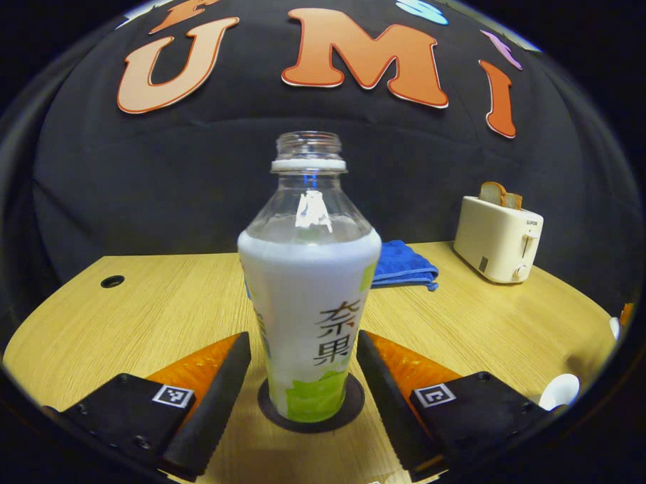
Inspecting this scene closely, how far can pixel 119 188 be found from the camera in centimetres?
34.2

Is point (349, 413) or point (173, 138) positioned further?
point (173, 138)

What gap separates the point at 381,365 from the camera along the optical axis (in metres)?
0.105

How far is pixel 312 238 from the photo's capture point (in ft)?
0.248

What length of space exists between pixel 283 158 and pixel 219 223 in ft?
1.372

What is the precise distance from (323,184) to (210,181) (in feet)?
1.321

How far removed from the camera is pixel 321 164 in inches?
3.10

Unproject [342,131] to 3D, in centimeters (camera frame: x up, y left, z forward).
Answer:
(25.2, -4.3, 40.8)

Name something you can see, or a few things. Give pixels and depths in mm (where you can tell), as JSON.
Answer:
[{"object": "round dark coaster", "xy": [353, 409], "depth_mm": 141}, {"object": "clear plastic bottle", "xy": [309, 283]}]

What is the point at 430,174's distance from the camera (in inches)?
18.56

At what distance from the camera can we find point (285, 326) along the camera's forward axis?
85 mm

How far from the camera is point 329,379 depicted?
0.339 feet

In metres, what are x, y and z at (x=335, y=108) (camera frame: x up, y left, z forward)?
(0.303, -0.032, 0.385)

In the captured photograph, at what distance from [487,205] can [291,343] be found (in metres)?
0.498

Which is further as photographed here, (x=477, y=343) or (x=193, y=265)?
(x=193, y=265)

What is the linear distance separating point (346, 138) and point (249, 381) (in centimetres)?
47.7

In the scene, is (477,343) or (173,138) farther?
(173,138)

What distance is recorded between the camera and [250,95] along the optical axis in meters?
0.342
